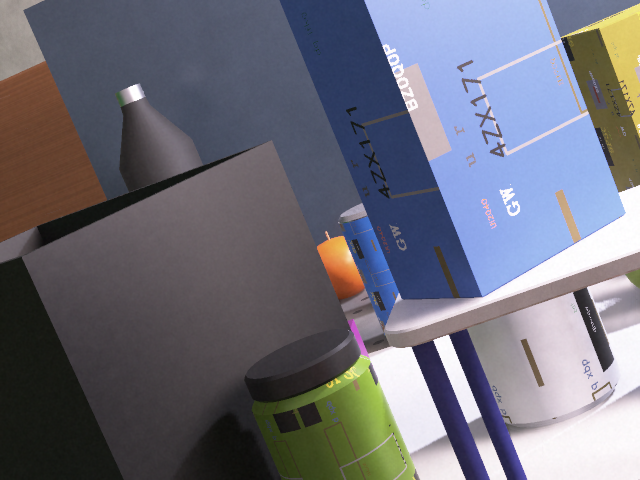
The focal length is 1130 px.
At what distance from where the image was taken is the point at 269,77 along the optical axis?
1319 mm

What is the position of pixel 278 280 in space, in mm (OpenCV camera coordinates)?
(-26, 26, 715)

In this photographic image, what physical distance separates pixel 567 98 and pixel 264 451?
11.82 inches

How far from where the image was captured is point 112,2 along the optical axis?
133.7 centimetres

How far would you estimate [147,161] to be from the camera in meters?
1.224

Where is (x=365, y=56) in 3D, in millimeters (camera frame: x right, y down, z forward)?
(19, -76, 469)

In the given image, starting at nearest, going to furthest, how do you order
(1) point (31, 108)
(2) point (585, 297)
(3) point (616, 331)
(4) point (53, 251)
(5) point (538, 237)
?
(5) point (538, 237), (4) point (53, 251), (2) point (585, 297), (3) point (616, 331), (1) point (31, 108)

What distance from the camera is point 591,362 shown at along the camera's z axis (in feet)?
2.225

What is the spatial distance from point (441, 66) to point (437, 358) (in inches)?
4.84

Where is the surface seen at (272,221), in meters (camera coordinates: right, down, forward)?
(-0.030, -0.012, 0.720)

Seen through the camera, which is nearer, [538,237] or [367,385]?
[538,237]

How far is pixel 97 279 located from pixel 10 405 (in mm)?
104

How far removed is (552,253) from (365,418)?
18.1 cm

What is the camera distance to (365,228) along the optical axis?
3.232ft

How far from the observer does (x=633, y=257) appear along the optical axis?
0.449 meters

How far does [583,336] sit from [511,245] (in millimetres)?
218

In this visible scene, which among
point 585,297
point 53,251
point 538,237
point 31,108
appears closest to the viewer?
point 538,237

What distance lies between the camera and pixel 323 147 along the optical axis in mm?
1325

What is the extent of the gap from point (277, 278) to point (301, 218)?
0.047 metres

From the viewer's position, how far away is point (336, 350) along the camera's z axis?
624 millimetres

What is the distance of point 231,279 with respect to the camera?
689 millimetres

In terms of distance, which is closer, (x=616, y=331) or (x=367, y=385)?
(x=367, y=385)

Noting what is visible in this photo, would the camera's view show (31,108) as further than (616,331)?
Yes
